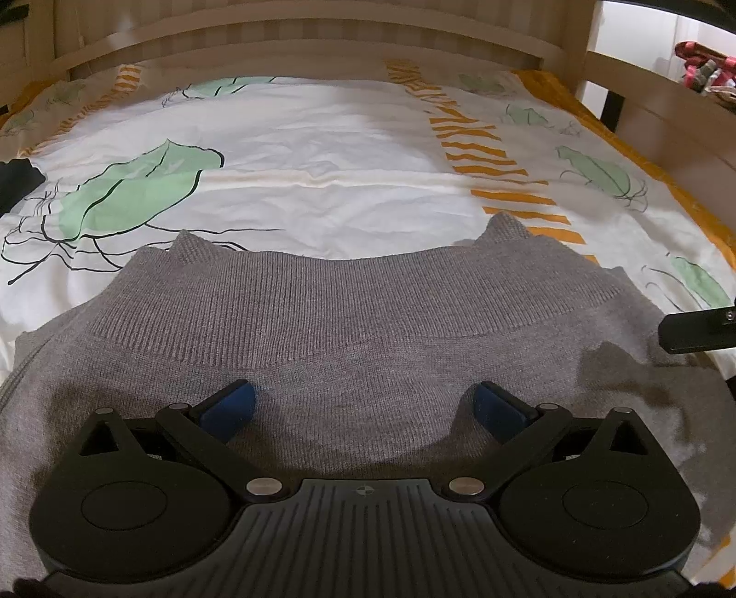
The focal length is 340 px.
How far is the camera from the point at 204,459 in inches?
2.63

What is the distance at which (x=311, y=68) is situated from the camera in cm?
69.1

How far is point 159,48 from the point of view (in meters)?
0.725

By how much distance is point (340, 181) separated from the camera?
11.98 inches

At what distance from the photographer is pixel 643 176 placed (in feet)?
1.354

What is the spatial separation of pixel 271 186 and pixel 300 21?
2.944 feet

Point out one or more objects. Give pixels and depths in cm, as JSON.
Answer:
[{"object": "wooden headboard", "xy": [299, 41], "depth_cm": 79.1}, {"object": "white duvet", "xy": [321, 175], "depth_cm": 30.8}, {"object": "grey knitted sweater", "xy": [359, 317], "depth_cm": 15.0}]

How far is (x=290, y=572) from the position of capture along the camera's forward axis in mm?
39

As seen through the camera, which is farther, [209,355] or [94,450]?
[209,355]

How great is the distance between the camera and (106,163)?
14.06 inches

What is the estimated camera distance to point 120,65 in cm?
71.1

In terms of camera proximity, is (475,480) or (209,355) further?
(209,355)

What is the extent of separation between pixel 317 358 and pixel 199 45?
3.860 ft

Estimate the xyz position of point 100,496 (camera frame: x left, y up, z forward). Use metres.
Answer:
(0.052, -0.037, 0.044)

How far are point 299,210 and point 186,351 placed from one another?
0.572 ft

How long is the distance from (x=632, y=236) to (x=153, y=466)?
421 mm

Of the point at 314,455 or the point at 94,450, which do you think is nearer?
the point at 94,450

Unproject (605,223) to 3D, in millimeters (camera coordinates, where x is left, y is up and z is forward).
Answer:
(-262, 91, 297)
